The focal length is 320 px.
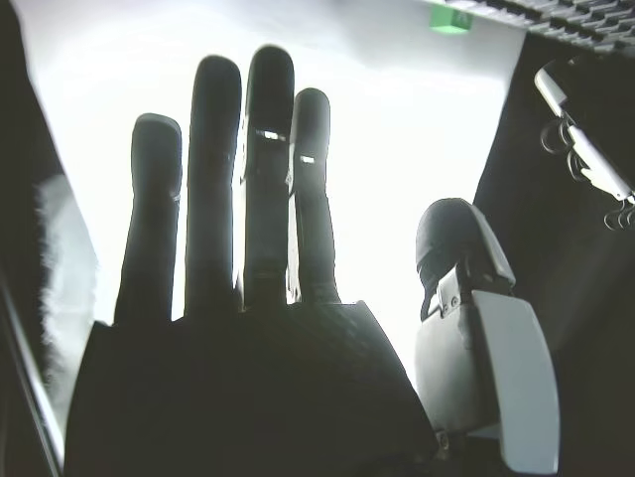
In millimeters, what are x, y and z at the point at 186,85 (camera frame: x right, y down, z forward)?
(-126, -161, 292)

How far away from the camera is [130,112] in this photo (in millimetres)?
286

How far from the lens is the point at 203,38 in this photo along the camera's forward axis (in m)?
0.28

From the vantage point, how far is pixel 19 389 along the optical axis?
0.37m

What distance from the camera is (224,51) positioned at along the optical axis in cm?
29.0

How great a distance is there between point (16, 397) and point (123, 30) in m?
0.45

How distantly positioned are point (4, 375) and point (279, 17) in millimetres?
520

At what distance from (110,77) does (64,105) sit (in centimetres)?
4.9

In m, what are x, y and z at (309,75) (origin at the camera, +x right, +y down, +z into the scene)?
(-0.011, -0.190, 0.328)

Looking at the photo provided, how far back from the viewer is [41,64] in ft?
0.82

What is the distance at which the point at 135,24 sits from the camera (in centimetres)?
25.6

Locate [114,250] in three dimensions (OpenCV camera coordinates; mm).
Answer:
(-229, -6, 348)

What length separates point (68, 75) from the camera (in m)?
0.26

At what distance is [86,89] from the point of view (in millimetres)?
267

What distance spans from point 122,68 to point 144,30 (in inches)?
1.48

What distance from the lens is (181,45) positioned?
27.5cm
